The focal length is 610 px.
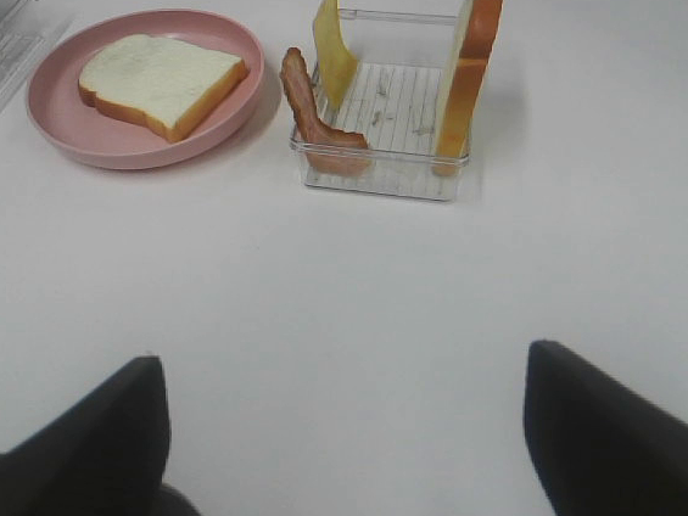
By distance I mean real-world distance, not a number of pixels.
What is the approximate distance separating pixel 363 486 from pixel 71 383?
19.0cm

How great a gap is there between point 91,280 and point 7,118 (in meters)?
0.214

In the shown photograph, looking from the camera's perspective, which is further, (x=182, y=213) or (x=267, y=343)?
(x=182, y=213)

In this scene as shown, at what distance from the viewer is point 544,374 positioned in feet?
0.363

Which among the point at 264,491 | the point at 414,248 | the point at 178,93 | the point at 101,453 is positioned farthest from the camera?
the point at 178,93

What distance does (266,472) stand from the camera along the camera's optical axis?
0.347 meters

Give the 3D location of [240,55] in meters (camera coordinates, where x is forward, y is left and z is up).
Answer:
(0.566, 0.097, 0.191)

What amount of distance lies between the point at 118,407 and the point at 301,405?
282 millimetres

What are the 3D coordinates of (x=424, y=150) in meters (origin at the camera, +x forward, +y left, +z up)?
(0.504, -0.067, 0.090)

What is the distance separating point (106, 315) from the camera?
41.2cm

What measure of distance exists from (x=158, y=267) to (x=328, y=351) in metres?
0.140

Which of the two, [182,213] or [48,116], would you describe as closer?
[182,213]

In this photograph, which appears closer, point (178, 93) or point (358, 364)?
point (358, 364)

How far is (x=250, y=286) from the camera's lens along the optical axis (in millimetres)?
424

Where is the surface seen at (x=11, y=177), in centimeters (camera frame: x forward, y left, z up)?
(49.4, 27.0, 6.6)

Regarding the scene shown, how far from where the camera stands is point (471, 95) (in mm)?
417

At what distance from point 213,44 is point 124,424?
544mm

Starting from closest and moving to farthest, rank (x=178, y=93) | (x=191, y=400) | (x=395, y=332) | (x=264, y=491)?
1. (x=264, y=491)
2. (x=191, y=400)
3. (x=395, y=332)
4. (x=178, y=93)

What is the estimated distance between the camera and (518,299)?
1.353 ft

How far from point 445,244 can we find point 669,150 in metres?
0.211

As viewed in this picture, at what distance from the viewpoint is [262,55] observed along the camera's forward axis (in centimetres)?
53.8

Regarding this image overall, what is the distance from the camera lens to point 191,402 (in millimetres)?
373

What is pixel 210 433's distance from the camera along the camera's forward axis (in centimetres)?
36.2
